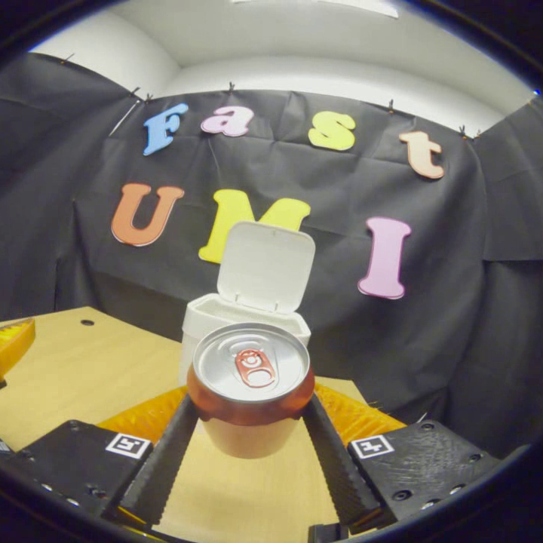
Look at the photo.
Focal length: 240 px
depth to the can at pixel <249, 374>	0.10m
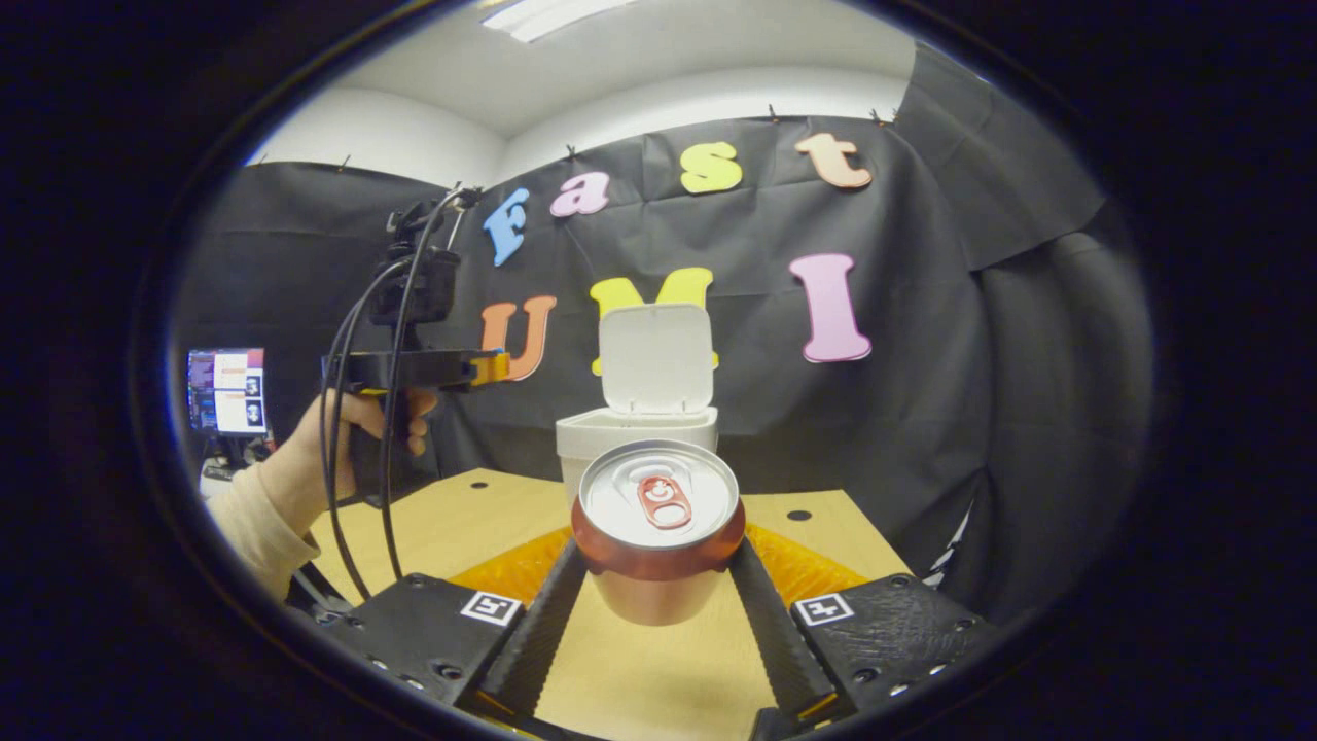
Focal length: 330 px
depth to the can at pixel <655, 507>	0.10m
